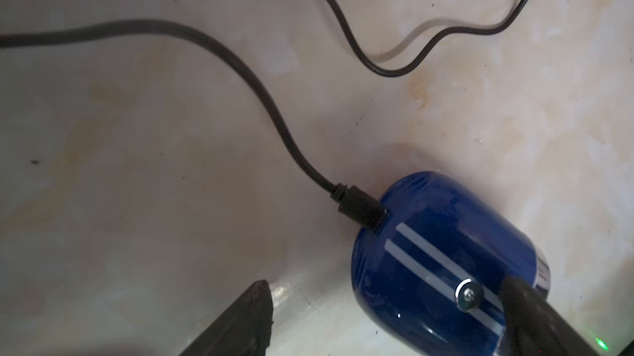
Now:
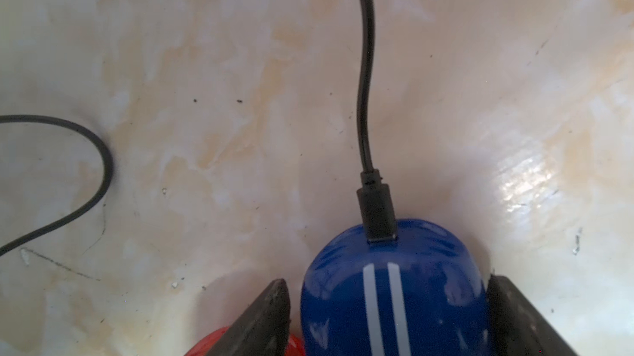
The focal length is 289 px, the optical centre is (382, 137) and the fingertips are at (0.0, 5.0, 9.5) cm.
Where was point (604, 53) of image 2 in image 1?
[404, 125]
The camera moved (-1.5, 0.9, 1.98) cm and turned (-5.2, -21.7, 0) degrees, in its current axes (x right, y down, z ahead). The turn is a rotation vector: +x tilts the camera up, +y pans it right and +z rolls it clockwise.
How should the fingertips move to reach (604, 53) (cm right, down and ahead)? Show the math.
Same point in image 1: (404, 125)
Lens distortion: small
With the camera's turn undone = (404, 125) rotated by (5.2, 21.7, 0) degrees = (524, 95)
Disparity in x = 524 - 604 = -80 px
Pixels from centre = 524 - 382 = 142 px
Depth = (focal length * move right - pixels from centre * move ahead) / disparity = (289 * (-1.5) - 142 * 1.98) / (-80) = (-433.5 - 281.16) / (-80) = -714.66 / (-80) = 8.9 cm
Right of the camera ≈ 6.9 cm
Down from the camera ≈ -2.4 cm
From the fingertips = (right, down, depth) - fingertips = (6.9, -2.4, 8.9) - (0.0, 5.0, 9.5) = (6.9, -7.4, -0.6) cm
If I closed now, would that point be between the fingertips? no
